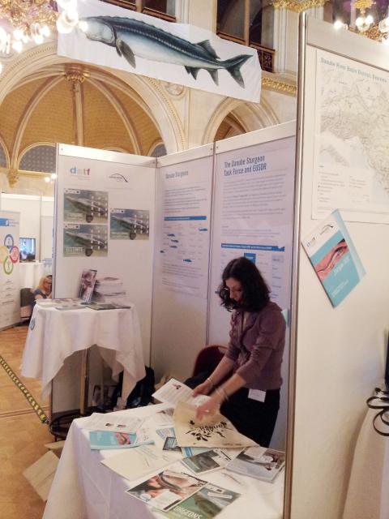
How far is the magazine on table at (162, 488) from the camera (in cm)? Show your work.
Opposite edges: (127, 492), (205, 483)
Real size ≈ 26.2 cm
Size in pixels = √((205 − 127)² + (492 − 483)²) = 79 px
Focal length ≈ 480 px
Distance = focal length × real size ÷ size in pixels = 480 × 26.2 ÷ 79 = 159.2 cm
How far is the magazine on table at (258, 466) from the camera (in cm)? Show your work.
Opposite edges: (236, 456), (282, 469)
Real size ≈ 18.1 cm
Size in pixels = √((282 − 236)² + (469 − 456)²) = 48 px
Distance = focal length × real size ÷ size in pixels = 480 × 18.1 ÷ 48 = 181.0 cm
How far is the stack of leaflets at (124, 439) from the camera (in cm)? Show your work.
Opposite edges: (89, 442), (151, 440)
Real size ≈ 25.1 cm
Size in pixels = √((151 − 89)² + (442 − 440)²) = 62 px
Distance = focal length × real size ÷ size in pixels = 480 × 25.1 ÷ 62 = 194.3 cm
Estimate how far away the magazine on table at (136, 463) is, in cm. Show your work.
Opposite edges: (105, 466), (179, 455)
Real size ≈ 27.5 cm
Size in pixels = √((179 − 105)² + (466 − 455)²) = 75 px
Distance = focal length × real size ÷ size in pixels = 480 × 27.5 ÷ 75 = 176.0 cm
